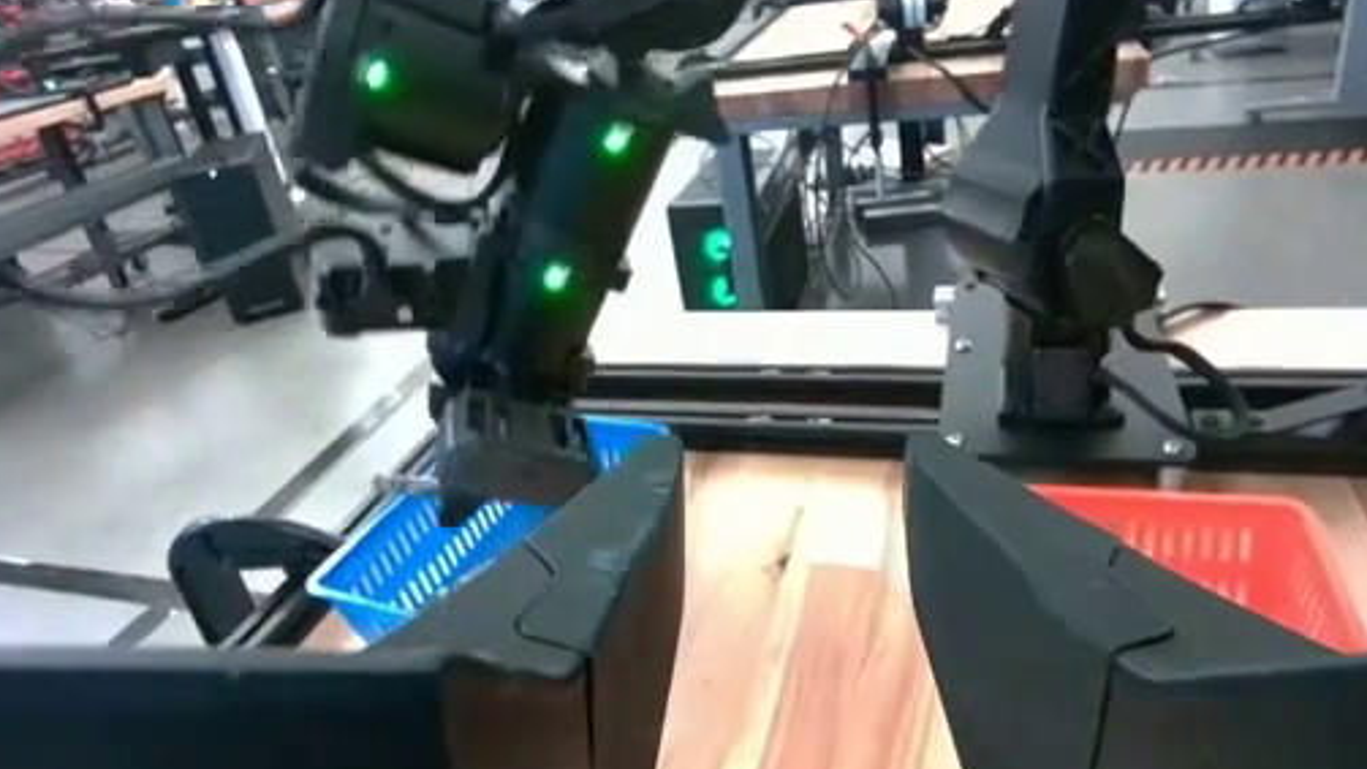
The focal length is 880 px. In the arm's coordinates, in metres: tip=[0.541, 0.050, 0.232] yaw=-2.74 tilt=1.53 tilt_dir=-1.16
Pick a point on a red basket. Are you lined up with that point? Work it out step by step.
Red basket: pixel (1240, 542)
Where the gripper would land if lowered straight down: below the picture
Gap right in the picture ≈ 0.172 m
Gap up in the picture ≈ 0.202 m
Picture right, in the arm's axes = (cos(yaw), sin(yaw)) = (cos(-2.74), sin(-2.74)) = (-0.920, -0.391)
Picture up, in the arm's axes = (-sin(yaw), cos(yaw)) = (0.391, -0.920)
Move = gap right × picture right + gap up × picture up = 0.172 × (-0.920, -0.391) + 0.202 × (0.391, -0.920) = (-0.079, -0.253) m
Target = tip + move = (0.541, 0.050) + (-0.079, -0.253) = (0.462, -0.203) m
Distance to move = √((-0.079)² + (-0.253)²) = 0.265 m
Lined up (within 0.02 m)? 0.265 ≥ 0.02, so no
